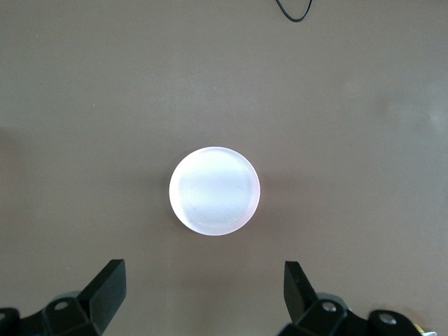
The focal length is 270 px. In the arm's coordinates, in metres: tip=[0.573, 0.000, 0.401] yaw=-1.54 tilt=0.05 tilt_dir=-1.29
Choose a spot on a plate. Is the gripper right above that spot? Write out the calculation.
Plate: at (213, 183)
Going straight down, the gripper lands at: (209, 178)
Offset right in the picture ≈ 0.009 m
Offset up in the picture ≈ -0.010 m
Picture right, in the arm's axes = (cos(yaw), sin(yaw)) = (cos(-1.54), sin(-1.54)) = (0.031, -1.000)
Picture up, in the arm's axes = (-sin(yaw), cos(yaw)) = (1.000, 0.031)
Move = offset right * picture right + offset up * picture up = 0.009 * (0.031, -1.000) + (-0.010) * (1.000, 0.031) = (-0.010, -0.009) m
Target = tip + move = (0.573, 0.000) + (-0.010, -0.009) = (0.563, -0.009) m
Distance to move = sqrt((-0.010)^2 + (-0.009)^2) = 0.013 m
Lined up (within 0.02 m)? 0.013 < 0.02, so yes
